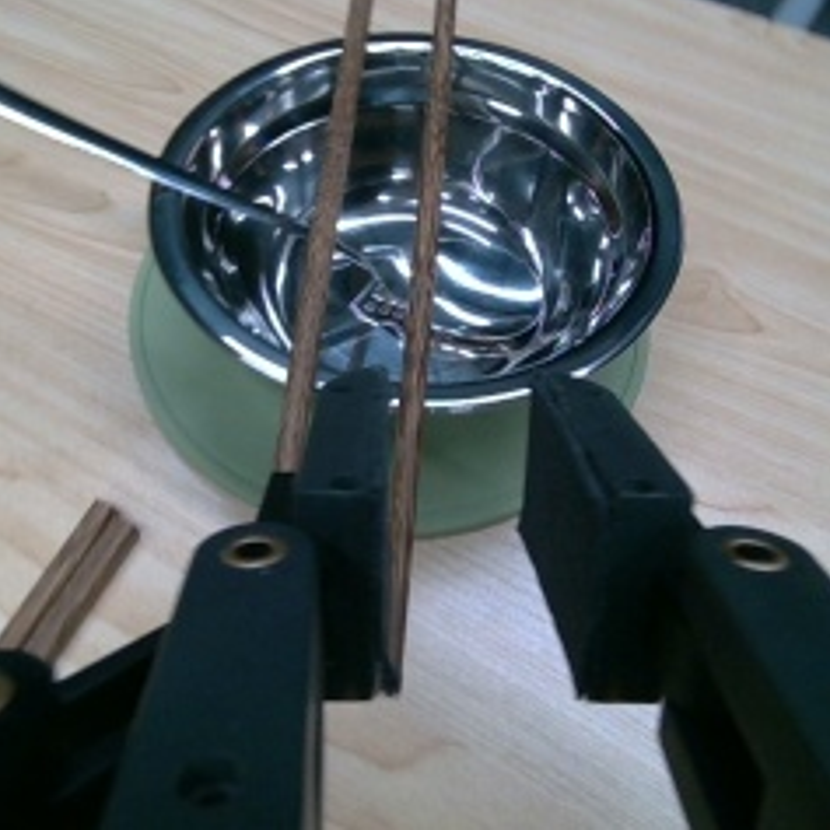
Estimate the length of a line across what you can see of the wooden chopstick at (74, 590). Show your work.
Actual size ~ 1.6 cm
Endpoints: (45, 570), (94, 604)
Size in pixels = sqrt((94 - 45)**2 + (604 - 570)**2) = 60 px
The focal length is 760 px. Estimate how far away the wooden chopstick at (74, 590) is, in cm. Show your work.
Depth = focal length * actual size / size in pixels = 760 * 1.6 / 60 = 20.3 cm
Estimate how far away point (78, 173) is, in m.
0.272
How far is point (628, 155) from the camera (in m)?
0.212
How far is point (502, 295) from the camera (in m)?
0.229
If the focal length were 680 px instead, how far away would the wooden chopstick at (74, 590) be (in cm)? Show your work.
Depth = focal length * actual size / size in pixels = 680 * 1.6 / 60 = 18.1 cm
